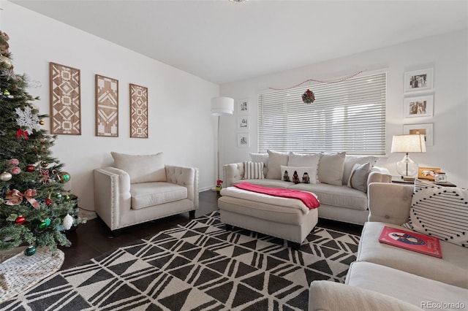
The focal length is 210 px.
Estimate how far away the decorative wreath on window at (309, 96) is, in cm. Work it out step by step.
Edge pixels: (308, 88), (308, 104)
Actual size ≈ 27.9 cm
Size in the image = 104 − 88 = 16 px
Depth = focal length × actual size ÷ size in the image = 210 × 27.9 ÷ 16 = 366.2 cm
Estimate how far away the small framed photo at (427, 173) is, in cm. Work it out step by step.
Edge pixels: (417, 170), (440, 171)
Actual size ≈ 31.0 cm
Size in the image = √((440 − 417)² + (171 − 170)²) = 23 px
Depth = focal length × actual size ÷ size in the image = 210 × 31.0 ÷ 23 = 283.0 cm
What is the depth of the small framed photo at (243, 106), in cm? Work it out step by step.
Edge pixels: (243, 98), (243, 113)
Actual size ≈ 33.4 cm
Size in the image = 113 − 98 = 15 px
Depth = focal length × actual size ÷ size in the image = 210 × 33.4 ÷ 15 = 467.6 cm
